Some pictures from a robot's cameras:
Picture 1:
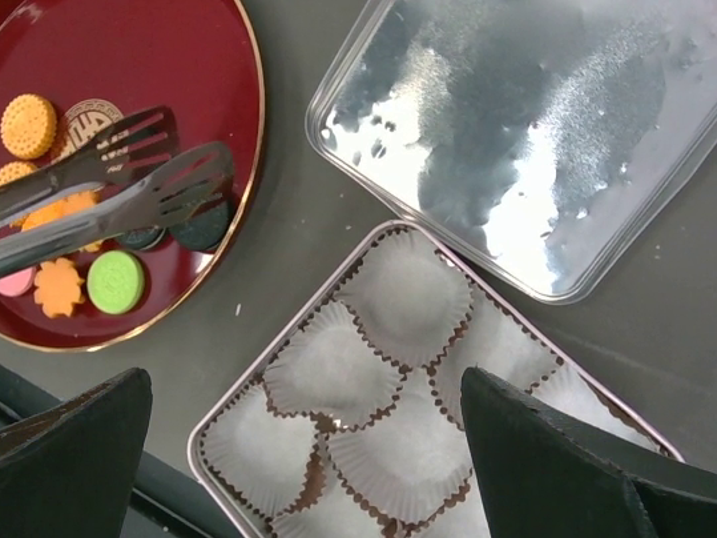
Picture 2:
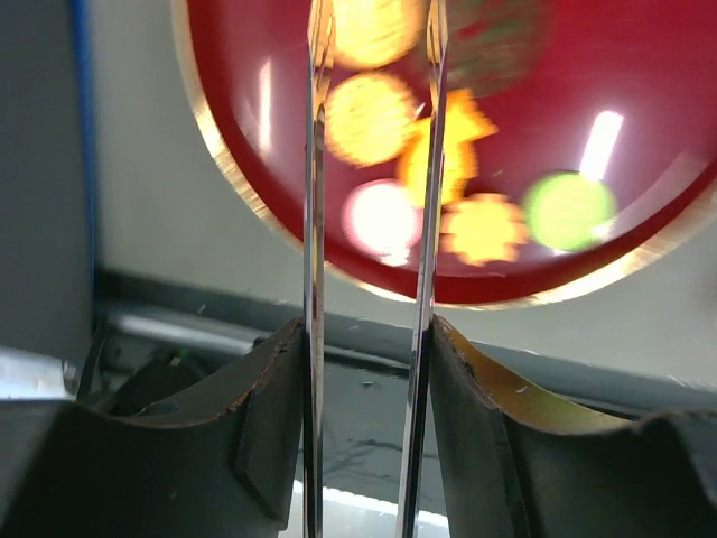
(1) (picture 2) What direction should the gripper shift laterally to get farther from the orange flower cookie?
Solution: Left
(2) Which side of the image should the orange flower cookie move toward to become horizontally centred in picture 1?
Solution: Right
